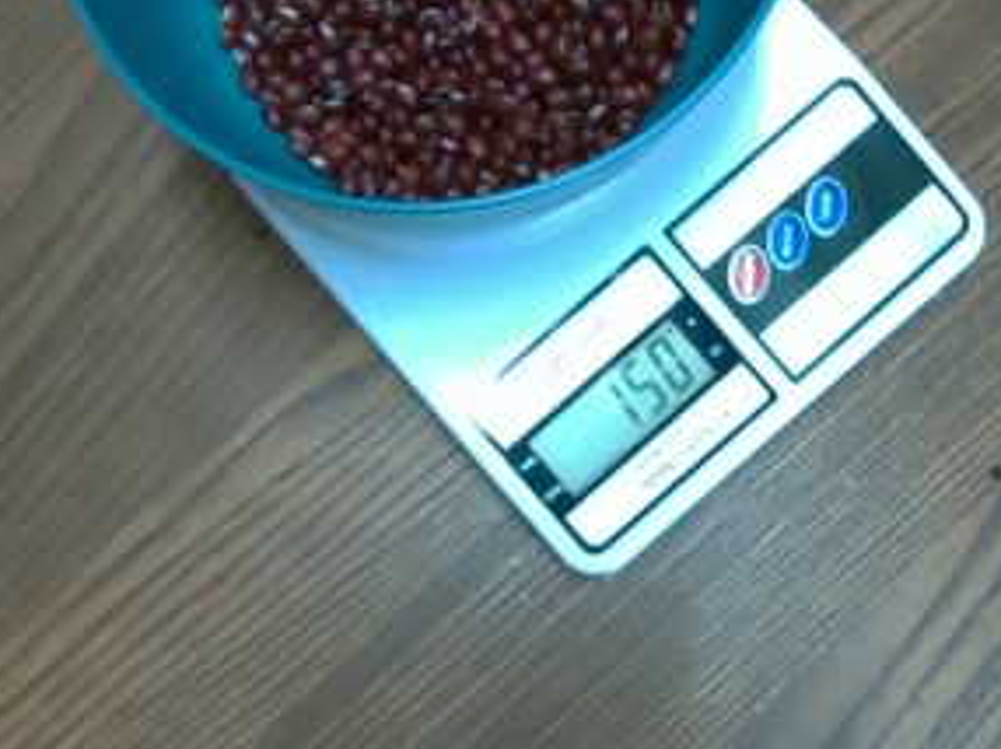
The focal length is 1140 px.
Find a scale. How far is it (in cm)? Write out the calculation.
Location: (614, 323)
Edge pixels: (419, 391), (835, 37)
Apparent size = sqrt((835 - 419)^2 + (391 - 37)^2) = 546 px
Physical size: about 15.2 cm
Distance from the camera = focal length * physical size / apparent size = 1140 * 15.2 / 546 = 31.7 cm
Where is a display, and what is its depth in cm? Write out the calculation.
Location: (659, 376)
Edge pixels: (550, 471), (693, 347)
Apparent size = sqrt((693 - 550)^2 + (471 - 347)^2) = 189 px
Physical size: about 5.2 cm
Distance from the camera = focal length * physical size / apparent size = 1140 * 5.2 / 189 = 31.4 cm
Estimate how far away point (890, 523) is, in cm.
32.5
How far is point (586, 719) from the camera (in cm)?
32.4
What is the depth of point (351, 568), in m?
0.332
